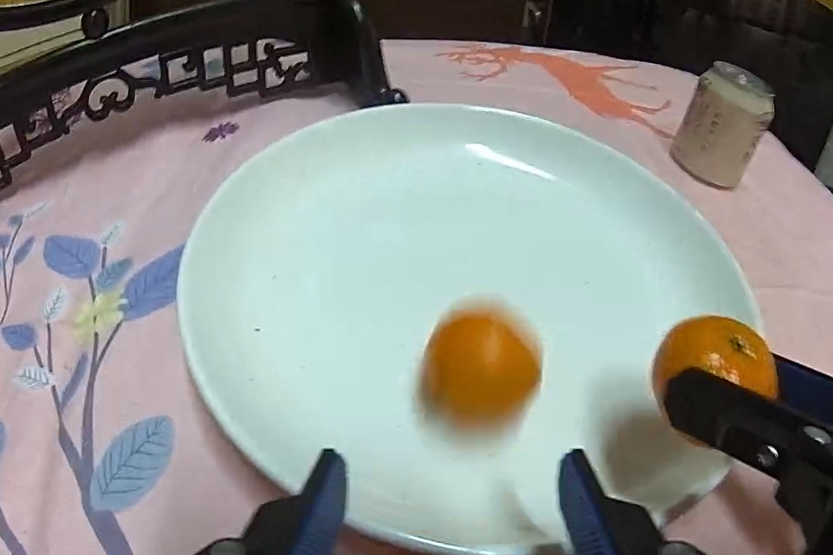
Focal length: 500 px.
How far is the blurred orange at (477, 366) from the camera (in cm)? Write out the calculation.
Physical size: about 4.2 cm
Edges: (429, 338), (532, 400)
Apparent size = sqrt((532 - 429)^2 + (400 - 338)^2) = 120 px
Distance = focal length * physical size / apparent size = 500 * 4.2 / 120 = 17.5 cm
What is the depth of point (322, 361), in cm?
19.1
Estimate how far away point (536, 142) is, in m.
0.285
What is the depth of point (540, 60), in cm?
45.3
